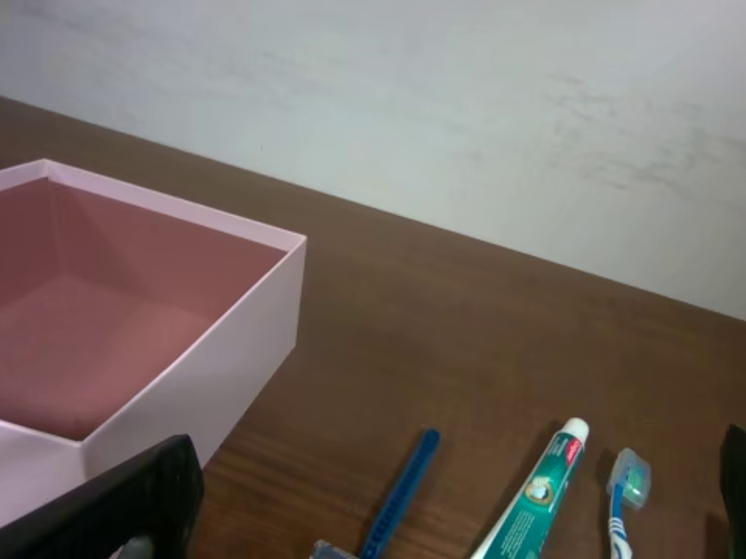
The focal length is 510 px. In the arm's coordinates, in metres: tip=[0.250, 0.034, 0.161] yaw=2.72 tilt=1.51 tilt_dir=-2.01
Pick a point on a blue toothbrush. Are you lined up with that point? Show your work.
Blue toothbrush: at (627, 496)
Spot straight below the gripper: below the picture
Error right in the picture ≈ 0.157 m
Error up in the picture ≈ 0.147 m
Picture right, in the arm's axes = (cos(yaw), sin(yaw)) = (cos(2.72), sin(2.72)) = (-0.912, 0.409)
Picture up, in the arm's axes = (-sin(yaw), cos(yaw)) = (-0.409, -0.912)
Move = error right × picture right + error up × picture up = 0.157 × (-0.912, 0.409) + 0.147 × (-0.409, -0.912) = (-0.203, -0.070) m
Target = tip + move = (0.250, 0.034) + (-0.203, -0.070) = (0.047, -0.036) m
Length of the move = √((-0.203)² + (-0.070)²) = 0.215 m
Lined up (within 0.02 m)? 0.215 ≥ 0.02, so no
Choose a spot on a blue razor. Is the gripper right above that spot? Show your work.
Blue razor: at (400, 496)
Spot straight below the gripper: below the picture
Error right in the picture ≈ 0.014 m
Error up in the picture ≈ 0.121 m
Picture right, in the arm's axes = (cos(yaw), sin(yaw)) = (cos(2.72), sin(2.72)) = (-0.912, 0.409)
Picture up, in the arm's axes = (-sin(yaw), cos(yaw)) = (-0.409, -0.912)
Move = error right × picture right + error up × picture up = 0.014 × (-0.912, 0.409) + 0.121 × (-0.409, -0.912) = (-0.062, -0.105) m
Target = tip + move = (0.250, 0.034) + (-0.062, -0.105) = (0.188, -0.071) m
Length of the move = √((-0.062)² + (-0.105)²) = 0.122 m
Lined up (within 0.02 m)? 0.122 ≥ 0.02, so no
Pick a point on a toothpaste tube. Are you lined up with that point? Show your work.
Toothpaste tube: at (540, 496)
Spot straight below the gripper: below the picture
Error right in the picture ≈ 0.094 m
Error up in the picture ≈ 0.129 m
Picture right, in the arm's axes = (cos(yaw), sin(yaw)) = (cos(2.72), sin(2.72)) = (-0.912, 0.409)
Picture up, in the arm's axes = (-sin(yaw), cos(yaw)) = (-0.409, -0.912)
Move = error right × picture right + error up × picture up = 0.094 × (-0.912, 0.409) + 0.129 × (-0.409, -0.912) = (-0.138, -0.079) m
Target = tip + move = (0.250, 0.034) + (-0.138, -0.079) = (0.112, -0.045) m
Length of the move = √((-0.138)² + (-0.079)²) = 0.159 m
Lined up (within 0.02 m)? 0.159 ≥ 0.02, so no
